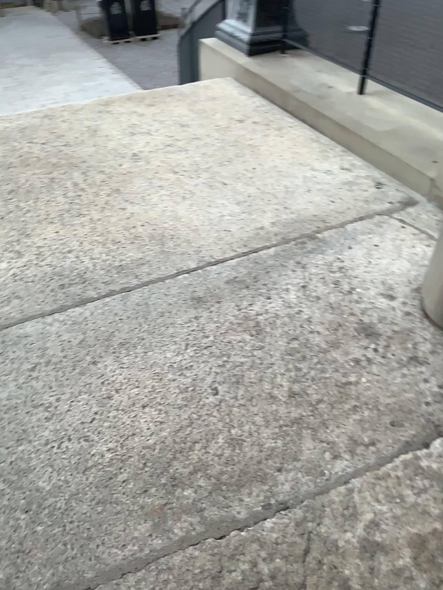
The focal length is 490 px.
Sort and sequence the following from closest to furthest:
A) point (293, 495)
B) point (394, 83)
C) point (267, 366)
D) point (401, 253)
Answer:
point (293, 495) → point (267, 366) → point (401, 253) → point (394, 83)

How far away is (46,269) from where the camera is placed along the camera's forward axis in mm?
2250

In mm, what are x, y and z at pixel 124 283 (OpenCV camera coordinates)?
(-424, -23, 2158)

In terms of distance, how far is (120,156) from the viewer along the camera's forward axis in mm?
3158

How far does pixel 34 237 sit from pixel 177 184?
2.84 feet

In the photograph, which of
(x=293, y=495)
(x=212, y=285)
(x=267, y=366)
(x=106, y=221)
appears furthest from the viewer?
(x=106, y=221)

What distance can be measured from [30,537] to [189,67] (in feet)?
14.1

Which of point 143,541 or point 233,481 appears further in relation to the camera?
point 233,481

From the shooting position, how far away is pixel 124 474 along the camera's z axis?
146 cm

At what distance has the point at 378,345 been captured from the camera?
186cm

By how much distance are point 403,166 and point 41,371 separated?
7.26 feet

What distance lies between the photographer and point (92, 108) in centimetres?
388

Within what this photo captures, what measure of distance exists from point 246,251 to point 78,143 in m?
1.70

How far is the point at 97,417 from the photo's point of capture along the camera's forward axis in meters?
1.62

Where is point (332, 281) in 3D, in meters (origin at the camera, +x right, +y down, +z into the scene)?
(0.49, -0.03, 2.15)

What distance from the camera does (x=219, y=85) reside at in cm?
427

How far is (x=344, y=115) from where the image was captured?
10.6 feet

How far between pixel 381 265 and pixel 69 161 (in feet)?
6.70

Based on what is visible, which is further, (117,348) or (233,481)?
(117,348)

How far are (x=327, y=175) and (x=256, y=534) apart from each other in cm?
214

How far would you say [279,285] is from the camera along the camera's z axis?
2.14m

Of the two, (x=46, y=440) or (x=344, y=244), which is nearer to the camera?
(x=46, y=440)

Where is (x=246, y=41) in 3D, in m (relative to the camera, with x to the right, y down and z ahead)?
(0.23, -2.14, 4.23)
